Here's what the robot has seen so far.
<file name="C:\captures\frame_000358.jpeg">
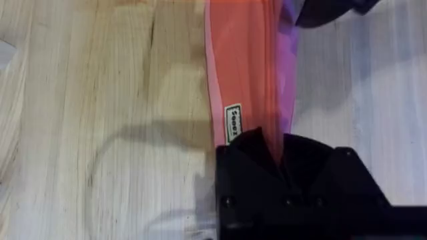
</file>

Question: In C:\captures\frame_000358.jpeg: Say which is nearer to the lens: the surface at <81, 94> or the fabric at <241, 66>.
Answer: the fabric at <241, 66>

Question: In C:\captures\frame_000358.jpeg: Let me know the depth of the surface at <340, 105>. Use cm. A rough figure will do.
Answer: 27 centimeters

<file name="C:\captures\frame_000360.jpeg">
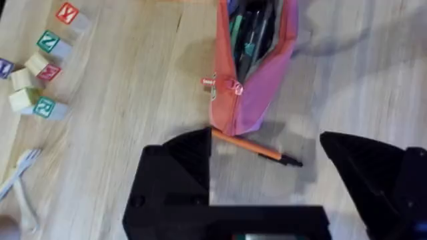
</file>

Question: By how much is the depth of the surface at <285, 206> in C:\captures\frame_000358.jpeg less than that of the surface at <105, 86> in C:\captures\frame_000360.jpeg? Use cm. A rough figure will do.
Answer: 29 centimeters

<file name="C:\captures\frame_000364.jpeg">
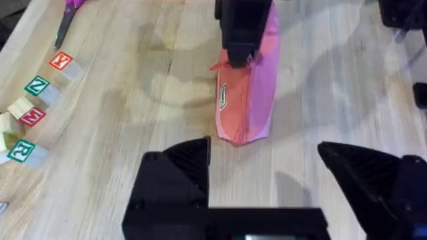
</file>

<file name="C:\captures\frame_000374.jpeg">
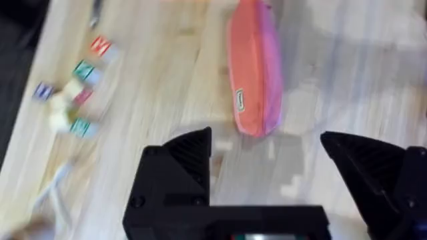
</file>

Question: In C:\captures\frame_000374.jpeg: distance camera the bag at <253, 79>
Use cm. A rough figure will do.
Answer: 36 centimeters

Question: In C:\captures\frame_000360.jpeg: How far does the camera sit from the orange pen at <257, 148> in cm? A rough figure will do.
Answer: 36 centimeters

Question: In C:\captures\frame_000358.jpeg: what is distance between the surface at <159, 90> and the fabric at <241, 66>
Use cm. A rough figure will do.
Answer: 10 centimeters

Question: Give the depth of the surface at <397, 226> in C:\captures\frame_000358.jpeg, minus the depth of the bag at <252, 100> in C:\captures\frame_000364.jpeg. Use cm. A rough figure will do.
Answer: -21 centimeters

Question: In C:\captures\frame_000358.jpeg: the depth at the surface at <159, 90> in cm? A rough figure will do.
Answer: 27 centimeters

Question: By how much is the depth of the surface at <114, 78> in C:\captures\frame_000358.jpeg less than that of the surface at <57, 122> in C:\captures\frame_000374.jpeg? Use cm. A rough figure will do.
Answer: 16 centimeters

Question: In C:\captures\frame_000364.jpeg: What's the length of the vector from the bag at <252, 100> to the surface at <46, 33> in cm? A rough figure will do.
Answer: 42 centimeters

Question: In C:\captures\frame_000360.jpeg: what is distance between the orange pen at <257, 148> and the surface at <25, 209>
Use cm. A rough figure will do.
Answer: 38 centimeters

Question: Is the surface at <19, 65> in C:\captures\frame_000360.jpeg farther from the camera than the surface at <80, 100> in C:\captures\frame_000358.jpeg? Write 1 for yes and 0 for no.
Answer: 1

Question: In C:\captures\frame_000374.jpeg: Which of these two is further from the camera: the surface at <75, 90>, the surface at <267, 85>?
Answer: the surface at <75, 90>

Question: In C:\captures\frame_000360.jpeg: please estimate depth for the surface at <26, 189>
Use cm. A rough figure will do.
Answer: 39 centimeters

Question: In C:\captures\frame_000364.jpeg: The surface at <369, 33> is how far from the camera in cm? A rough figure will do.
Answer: 45 centimeters

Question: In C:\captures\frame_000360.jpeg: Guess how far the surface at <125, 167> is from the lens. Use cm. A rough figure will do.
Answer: 38 centimeters

